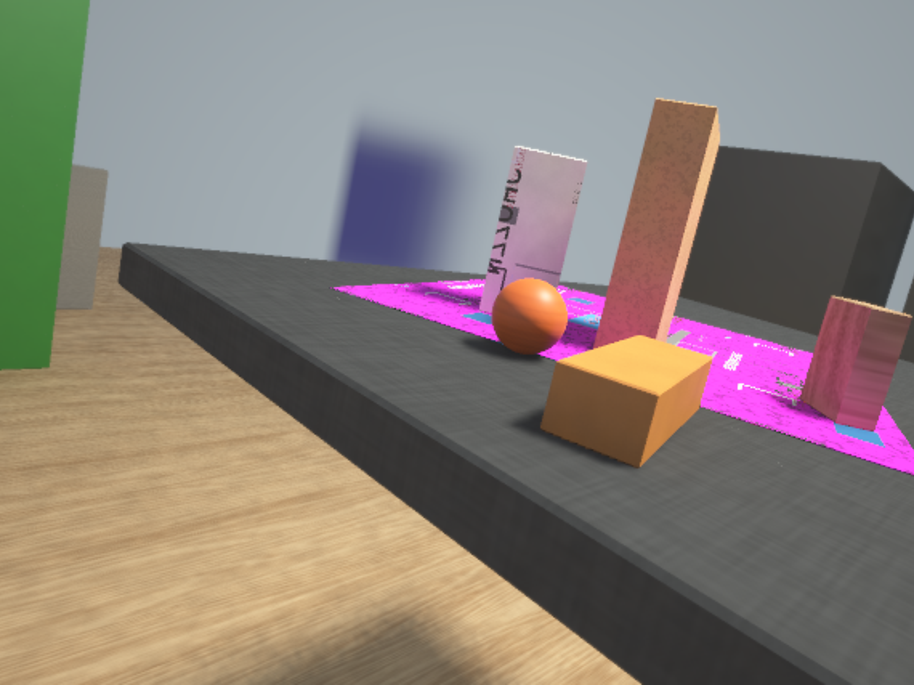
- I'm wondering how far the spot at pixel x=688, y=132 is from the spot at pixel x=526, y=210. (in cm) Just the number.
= 11.2
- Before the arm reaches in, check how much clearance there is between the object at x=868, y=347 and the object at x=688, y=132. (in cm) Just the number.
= 8.5
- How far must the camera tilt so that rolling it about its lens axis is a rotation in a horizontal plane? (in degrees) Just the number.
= 77
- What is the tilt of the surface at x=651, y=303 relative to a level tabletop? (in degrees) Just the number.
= 90
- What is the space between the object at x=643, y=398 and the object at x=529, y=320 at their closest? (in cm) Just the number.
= 3.5
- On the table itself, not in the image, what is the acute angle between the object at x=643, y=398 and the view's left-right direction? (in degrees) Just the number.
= 58
